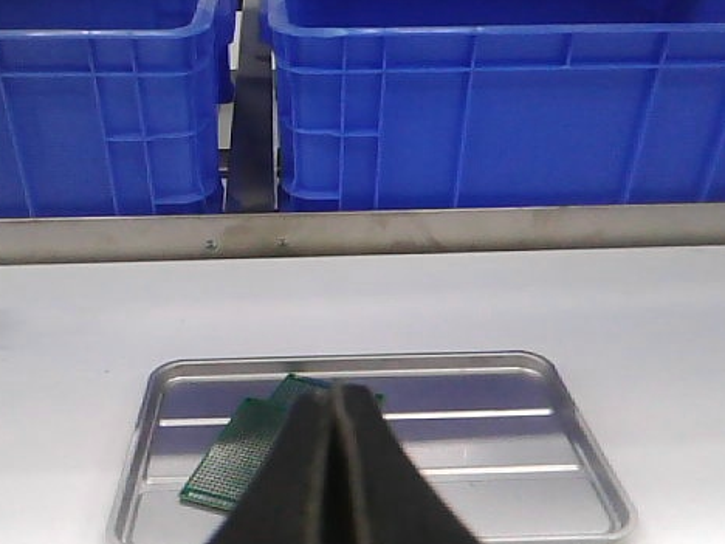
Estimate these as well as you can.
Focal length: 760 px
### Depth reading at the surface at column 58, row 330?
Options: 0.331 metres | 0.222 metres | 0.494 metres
0.494 metres

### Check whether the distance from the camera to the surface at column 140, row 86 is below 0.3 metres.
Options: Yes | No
No

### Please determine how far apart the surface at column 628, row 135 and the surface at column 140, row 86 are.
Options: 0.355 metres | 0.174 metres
0.355 metres

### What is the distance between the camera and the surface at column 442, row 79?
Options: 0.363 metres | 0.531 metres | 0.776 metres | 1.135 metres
0.531 metres

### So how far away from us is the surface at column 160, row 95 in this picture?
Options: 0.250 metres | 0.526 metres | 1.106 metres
0.526 metres

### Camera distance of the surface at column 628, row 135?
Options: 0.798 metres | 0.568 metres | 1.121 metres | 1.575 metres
0.568 metres

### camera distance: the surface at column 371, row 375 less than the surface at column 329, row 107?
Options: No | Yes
Yes

